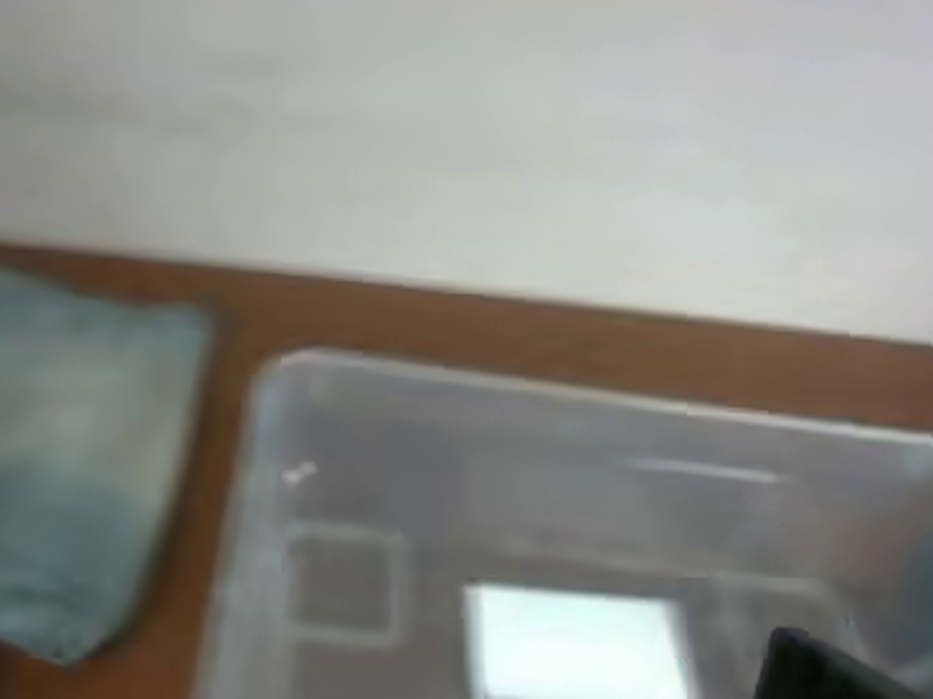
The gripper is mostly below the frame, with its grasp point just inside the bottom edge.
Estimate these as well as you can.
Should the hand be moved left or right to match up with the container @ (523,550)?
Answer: right
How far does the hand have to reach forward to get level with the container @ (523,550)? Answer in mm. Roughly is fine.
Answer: 336
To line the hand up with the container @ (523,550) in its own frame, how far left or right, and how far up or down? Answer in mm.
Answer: right 95; down 238
